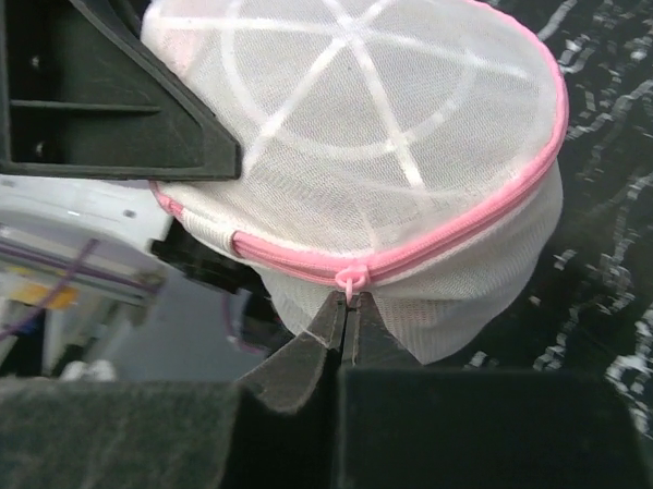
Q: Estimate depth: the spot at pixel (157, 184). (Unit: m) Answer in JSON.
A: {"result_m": 0.177}
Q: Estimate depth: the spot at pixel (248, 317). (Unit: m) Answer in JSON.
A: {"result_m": 0.565}
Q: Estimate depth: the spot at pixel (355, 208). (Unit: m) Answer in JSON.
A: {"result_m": 0.155}
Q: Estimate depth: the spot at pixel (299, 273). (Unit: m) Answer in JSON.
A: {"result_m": 0.156}
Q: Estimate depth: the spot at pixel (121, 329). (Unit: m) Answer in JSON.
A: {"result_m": 0.832}
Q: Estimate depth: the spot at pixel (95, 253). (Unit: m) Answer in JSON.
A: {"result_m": 0.758}
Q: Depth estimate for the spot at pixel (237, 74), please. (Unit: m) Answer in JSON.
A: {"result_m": 0.168}
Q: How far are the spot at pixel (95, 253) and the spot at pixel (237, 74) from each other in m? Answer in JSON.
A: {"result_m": 0.675}
